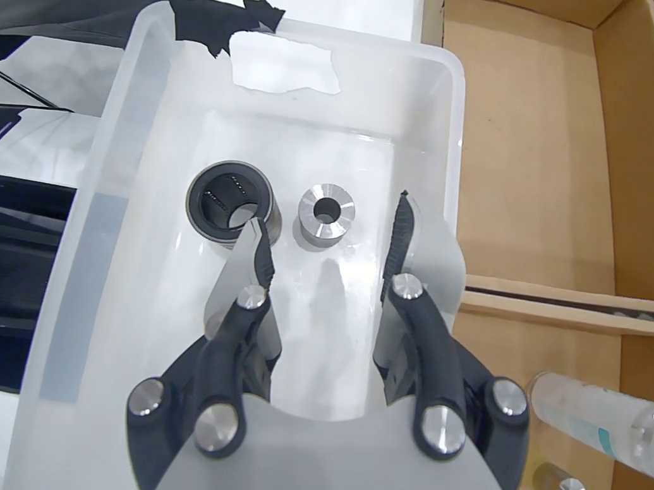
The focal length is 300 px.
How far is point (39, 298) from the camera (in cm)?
47.7
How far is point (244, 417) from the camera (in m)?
0.059
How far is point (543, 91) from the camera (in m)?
0.300
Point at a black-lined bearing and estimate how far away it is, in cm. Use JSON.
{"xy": [225, 189], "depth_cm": 20.2}
